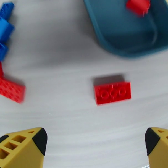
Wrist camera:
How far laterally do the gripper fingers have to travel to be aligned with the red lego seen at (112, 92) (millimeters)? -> right by 33 millimeters
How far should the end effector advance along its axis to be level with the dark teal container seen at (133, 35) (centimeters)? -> about 16.8 centimeters
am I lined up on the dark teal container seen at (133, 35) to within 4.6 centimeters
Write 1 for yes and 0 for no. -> 0
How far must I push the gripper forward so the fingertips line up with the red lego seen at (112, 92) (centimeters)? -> about 10.7 centimeters
